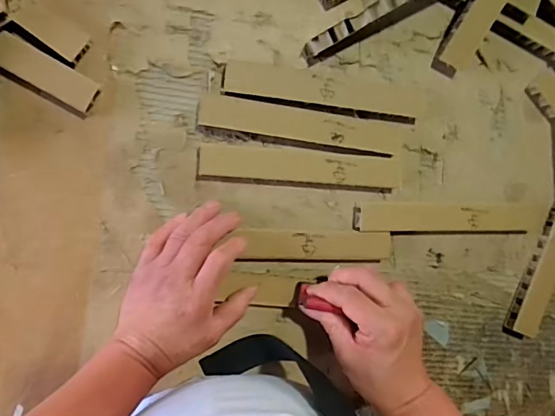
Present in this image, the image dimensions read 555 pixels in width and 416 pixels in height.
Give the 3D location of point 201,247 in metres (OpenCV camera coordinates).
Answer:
(-0.067, 0.035, 0.400)

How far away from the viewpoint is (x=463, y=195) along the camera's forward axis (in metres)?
0.487

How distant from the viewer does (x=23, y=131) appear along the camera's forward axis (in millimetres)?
413

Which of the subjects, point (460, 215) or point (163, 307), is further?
point (460, 215)

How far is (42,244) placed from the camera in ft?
1.383

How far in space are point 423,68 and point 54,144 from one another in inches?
14.54

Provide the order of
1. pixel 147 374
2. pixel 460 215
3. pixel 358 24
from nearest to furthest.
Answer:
pixel 147 374 → pixel 358 24 → pixel 460 215

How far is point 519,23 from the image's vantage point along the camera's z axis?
470 mm

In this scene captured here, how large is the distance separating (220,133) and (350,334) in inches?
8.79

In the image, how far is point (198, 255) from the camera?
399 mm

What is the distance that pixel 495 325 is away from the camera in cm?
50.2

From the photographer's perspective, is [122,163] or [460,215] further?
[460,215]

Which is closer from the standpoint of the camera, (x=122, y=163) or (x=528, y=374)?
(x=122, y=163)

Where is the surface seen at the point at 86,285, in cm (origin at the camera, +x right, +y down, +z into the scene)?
(-18.0, 7.3, 42.9)

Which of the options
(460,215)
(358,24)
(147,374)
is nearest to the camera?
(147,374)

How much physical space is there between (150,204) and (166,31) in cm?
16.4

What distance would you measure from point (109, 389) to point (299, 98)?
0.993 feet

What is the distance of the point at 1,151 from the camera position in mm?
412

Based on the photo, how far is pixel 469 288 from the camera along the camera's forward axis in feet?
1.617

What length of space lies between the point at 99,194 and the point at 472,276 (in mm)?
392

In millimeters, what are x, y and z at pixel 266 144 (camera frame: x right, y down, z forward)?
(-11, -63, 452)

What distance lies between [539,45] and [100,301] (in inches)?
20.26

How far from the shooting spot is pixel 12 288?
41.7 cm
